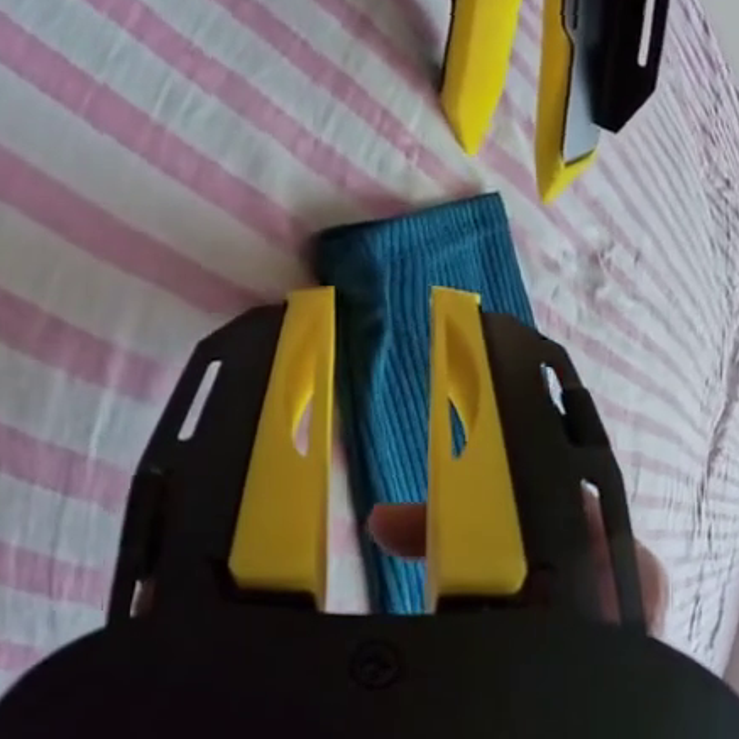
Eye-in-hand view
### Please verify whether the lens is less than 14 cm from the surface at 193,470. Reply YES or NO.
YES

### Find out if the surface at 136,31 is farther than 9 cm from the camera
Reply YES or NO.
YES

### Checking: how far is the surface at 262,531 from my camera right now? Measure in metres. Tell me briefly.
The distance between the lens and the surface at 262,531 is 0.070 m.

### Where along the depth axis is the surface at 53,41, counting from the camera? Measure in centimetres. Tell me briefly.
From where the picture was taken, the surface at 53,41 is about 10.5 cm away.

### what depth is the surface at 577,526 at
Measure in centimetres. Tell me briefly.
The estimated depth of the surface at 577,526 from the camera is 6.8 cm.

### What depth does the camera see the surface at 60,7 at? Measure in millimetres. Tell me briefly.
The depth of the surface at 60,7 is 103 mm.

